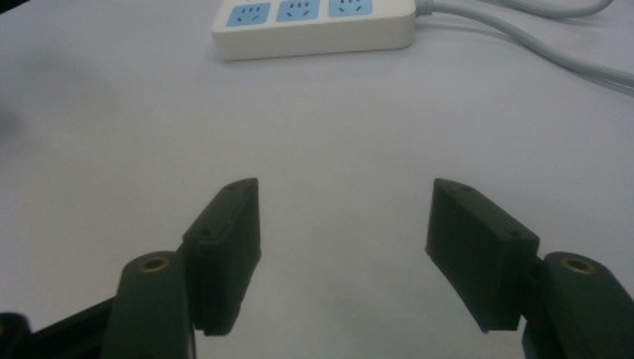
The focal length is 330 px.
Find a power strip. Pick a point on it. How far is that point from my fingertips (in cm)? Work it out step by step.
Where the fingertips would meet: pixel (341, 204), depth ≈ 11.2 cm
Power strip: pixel (262, 29), depth ≈ 25.6 cm
Ahead = object depth - fingertip depth = 25.6 - 11.2 = 14.4 cm
Right of the fingertips ≈ -5.1 cm
Down from the fingertips ≈ -12.8 cm
Distance = sqrt(ahead^2 + right^2 + down^2) = sqrt(14.4^2 + (-5.1)^2 + (-12.8)^2) = 19.9 cm
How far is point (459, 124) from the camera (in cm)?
21.2
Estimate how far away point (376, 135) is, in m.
0.215
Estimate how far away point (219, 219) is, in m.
0.078
